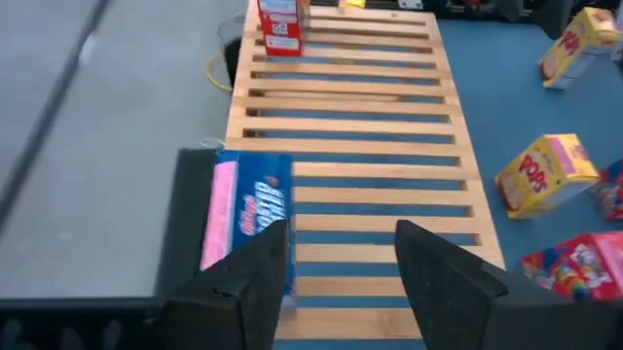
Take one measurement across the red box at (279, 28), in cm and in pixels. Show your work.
True span ≈ 4.4 cm
Edges: (262, 28), (303, 28)
Apparent span = 303 - 262 = 41 px
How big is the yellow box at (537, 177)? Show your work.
True span ≈ 12.1 cm
Edges: (503, 197), (584, 150)
Apparent span = √((584 - 503)² + (197 - 150)²) = 94 px
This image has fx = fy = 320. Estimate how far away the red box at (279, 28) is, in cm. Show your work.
Depth = focal length × true span / apparent span = 320 × 4.4 / 41 = 34.3 cm
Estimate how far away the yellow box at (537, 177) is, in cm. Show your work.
Depth = focal length × true span / apparent span = 320 × 12.1 / 94 = 41.2 cm
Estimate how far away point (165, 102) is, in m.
1.612
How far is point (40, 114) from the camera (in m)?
1.538
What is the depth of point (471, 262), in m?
0.073
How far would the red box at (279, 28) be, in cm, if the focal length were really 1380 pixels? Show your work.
Depth = focal length × true span / apparent span = 1380 × 4.4 / 41 = 148.1 cm
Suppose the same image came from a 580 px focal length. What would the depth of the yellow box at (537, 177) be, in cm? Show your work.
Depth = focal length × true span / apparent span = 580 × 12.1 / 94 = 74.7 cm
